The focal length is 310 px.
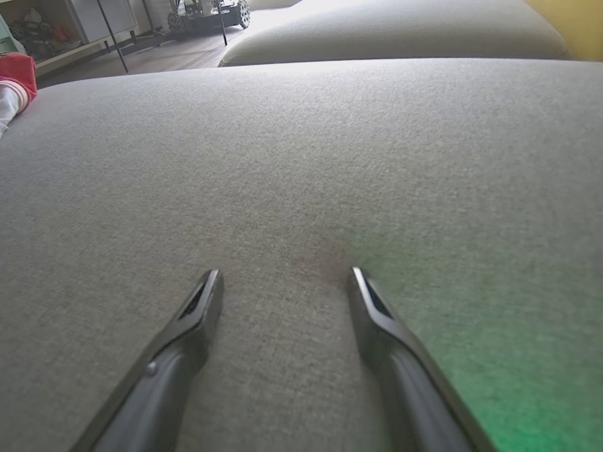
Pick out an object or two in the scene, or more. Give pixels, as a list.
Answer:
- wheeled machine (204, 12)

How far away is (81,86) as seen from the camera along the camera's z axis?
0.312 meters

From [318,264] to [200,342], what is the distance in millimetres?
46

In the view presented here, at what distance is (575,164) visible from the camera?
13.1cm

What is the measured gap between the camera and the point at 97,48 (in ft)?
7.721

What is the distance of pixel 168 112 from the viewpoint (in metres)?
0.221

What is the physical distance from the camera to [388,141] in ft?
0.512

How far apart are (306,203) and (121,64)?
2706mm

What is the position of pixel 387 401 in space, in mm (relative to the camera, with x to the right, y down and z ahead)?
(21, 42, 72)

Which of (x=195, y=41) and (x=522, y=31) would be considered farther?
(x=195, y=41)

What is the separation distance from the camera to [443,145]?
0.148 m

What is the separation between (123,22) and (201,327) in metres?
3.149

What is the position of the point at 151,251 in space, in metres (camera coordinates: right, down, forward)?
(-0.059, 0.010, 0.118)

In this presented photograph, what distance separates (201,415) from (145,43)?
319.0cm

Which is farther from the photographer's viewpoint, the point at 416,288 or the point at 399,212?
the point at 399,212

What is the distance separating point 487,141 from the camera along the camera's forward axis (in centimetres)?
14.8

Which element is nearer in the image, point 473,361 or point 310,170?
point 473,361

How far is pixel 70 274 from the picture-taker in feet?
0.376
